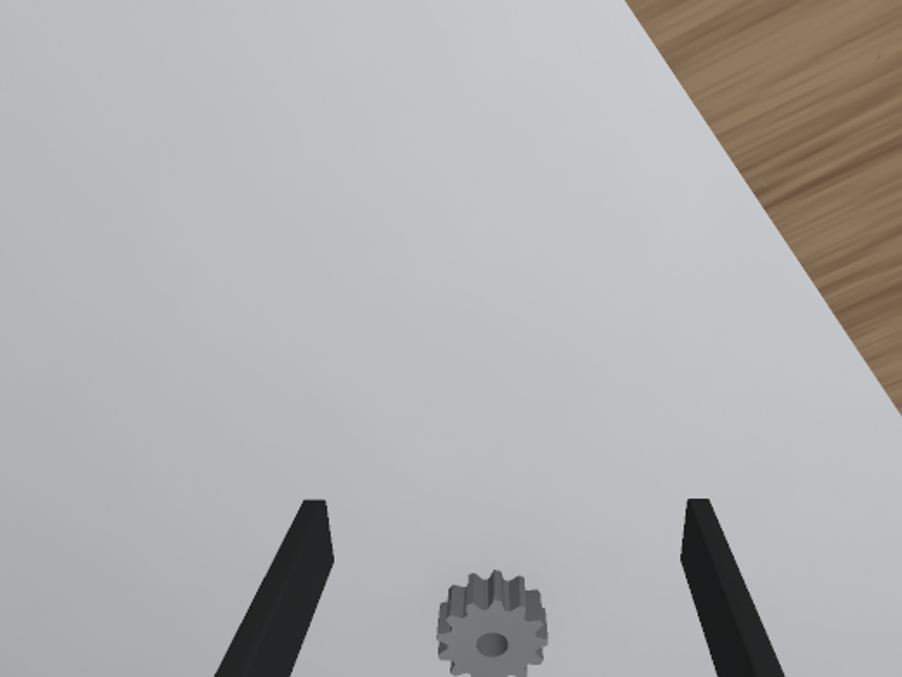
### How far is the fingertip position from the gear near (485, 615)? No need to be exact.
approximately 13 centimeters

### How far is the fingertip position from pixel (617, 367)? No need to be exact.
approximately 12 centimeters

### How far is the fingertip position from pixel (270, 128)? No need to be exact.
approximately 14 centimeters

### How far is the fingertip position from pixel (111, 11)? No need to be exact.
approximately 18 centimeters

